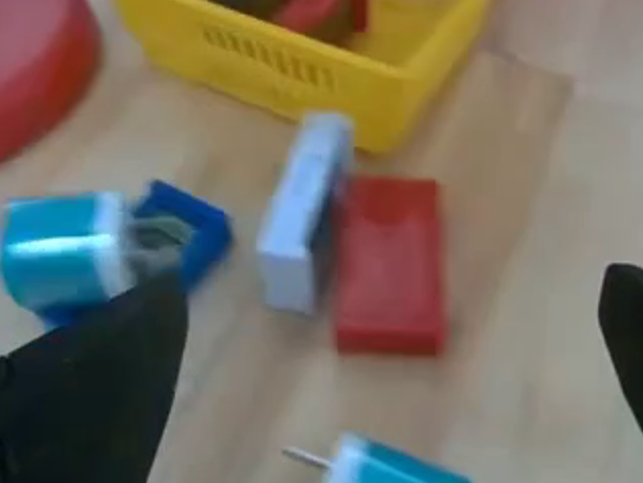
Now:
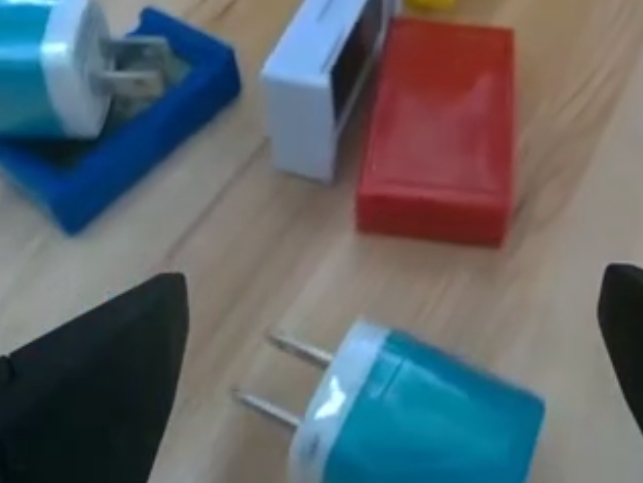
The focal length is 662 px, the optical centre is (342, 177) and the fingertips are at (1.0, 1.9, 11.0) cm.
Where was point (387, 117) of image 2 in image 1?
[350, 263]
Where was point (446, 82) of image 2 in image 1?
[391, 231]
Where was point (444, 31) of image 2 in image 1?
[385, 185]
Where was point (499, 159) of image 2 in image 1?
[434, 293]
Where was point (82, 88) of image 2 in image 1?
[121, 267]
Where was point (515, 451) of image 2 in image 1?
out of view
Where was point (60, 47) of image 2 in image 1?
[105, 241]
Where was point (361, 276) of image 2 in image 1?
[342, 387]
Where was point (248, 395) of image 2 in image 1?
out of view
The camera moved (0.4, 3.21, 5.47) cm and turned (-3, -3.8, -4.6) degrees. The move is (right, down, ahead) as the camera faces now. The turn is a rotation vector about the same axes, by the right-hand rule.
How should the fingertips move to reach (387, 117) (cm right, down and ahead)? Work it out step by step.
Match in image 1: (350, 263)
Lens distortion: small
With the camera's turn undone = (350, 263) rotated by (3, 3.8, 4.6) degrees = (388, 230)
Shift in y = 230 - 117 = 113 px
Pixels from centre = 230 - 177 = 53 px
Depth = (focal length × move down - pixels from centre × move ahead) / shift = (662 × 3.21 - 53 × 5.47) / 113 = (2125.02 - 289.91) / 113 = 1835.11 / 113 = 16.2 cm
Right of the camera = (x - centre x) × depth / focal length = (387 - 342) × 16.2 / 662 = 1.1 cm
Down from the camera = (y - centre y) × depth / focal length = (117 - 177) × 16.2 / 662 = -1.5 cm
From the fingertips = (right, down, depth) - fingertips = (1.1, -1.5, 16.2) - (1.0, 1.9, 11.0) = (0.1, -3.4, 5.2) cm
Would closing now pinch that exact spot? no
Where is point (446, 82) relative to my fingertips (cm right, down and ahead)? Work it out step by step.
Match in image 1: (391, 231)
Lens distortion: small
With the camera's turn undone = (391, 231) rotated by (3, 3.8, 4.6) degrees = (432, 202)
Shift in y = 202 - 82 = 120 px
Pixels from centre = 202 - 177 = 25 px
Depth = (focal length × move down - pixels from centre × move ahead) / shift = (662 × 3.21 - 25 × 5.47) / 120 = (2125.02 - 136.75) / 120 = 1988.27 / 120 = 16.6 cm
Right of the camera = (x - centre x) × depth / focal length = (446 - 342) × 16.6 / 662 = 2.6 cm
Down from the camera = (y - centre y) × depth / focal length = (82 - 177) × 16.6 / 662 = -2.4 cm
From the fingertips = (right, down, depth) - fingertips = (2.6, -2.4, 16.6) - (1.0, 1.9, 11.0) = (1.6, -4.3, 5.6) cm
Would closing now pinch that exact spot? no
